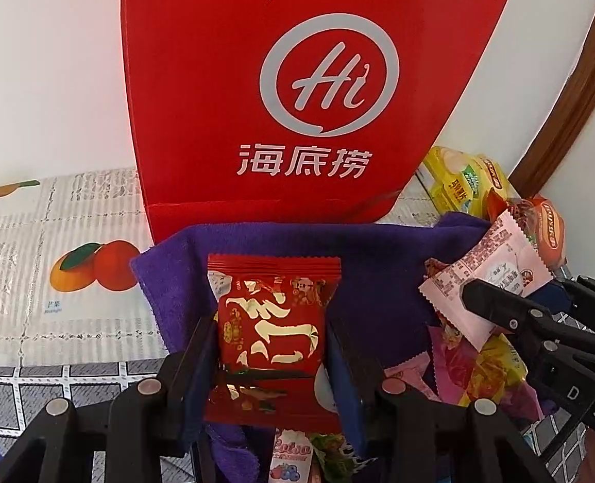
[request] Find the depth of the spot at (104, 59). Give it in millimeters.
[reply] ~197 millimeters.
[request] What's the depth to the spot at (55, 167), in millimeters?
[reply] ~252 millimeters.
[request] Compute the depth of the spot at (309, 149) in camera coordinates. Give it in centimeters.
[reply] ~20.3 centimeters.
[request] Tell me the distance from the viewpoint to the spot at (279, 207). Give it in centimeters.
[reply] ~24.3 centimeters.
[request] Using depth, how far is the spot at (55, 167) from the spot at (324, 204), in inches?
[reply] ~10.9 inches.
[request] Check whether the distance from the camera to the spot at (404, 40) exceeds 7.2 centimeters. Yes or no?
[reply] Yes.
